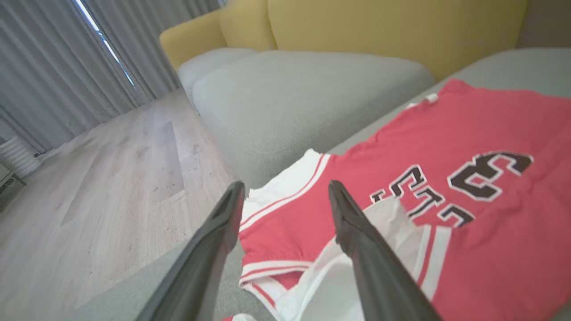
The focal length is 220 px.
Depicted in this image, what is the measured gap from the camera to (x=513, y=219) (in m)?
0.161

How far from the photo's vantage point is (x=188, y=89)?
1426mm

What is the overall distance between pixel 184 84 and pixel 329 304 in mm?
1715

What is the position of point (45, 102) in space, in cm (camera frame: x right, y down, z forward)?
(-283.9, -79.9, 241.3)

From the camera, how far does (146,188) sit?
1.156 meters

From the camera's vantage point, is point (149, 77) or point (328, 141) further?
point (149, 77)

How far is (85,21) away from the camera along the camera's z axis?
7.503 feet

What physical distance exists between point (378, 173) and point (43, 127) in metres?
3.815

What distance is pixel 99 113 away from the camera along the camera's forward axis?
2712 mm

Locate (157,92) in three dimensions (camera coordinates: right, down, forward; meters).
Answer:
(-1.741, -1.051, 2.912)

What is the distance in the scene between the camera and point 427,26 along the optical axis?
1.853 feet

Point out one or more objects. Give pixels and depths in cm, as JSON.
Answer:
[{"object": "garment", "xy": [491, 124], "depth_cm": 25.8}, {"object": "grey cushion", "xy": [290, 89], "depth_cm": 59.9}]

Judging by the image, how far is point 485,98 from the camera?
12.03 inches

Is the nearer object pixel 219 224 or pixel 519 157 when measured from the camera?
pixel 219 224

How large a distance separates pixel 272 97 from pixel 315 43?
60.1cm

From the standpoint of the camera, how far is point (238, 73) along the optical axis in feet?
3.133

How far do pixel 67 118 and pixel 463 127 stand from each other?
377.3 centimetres
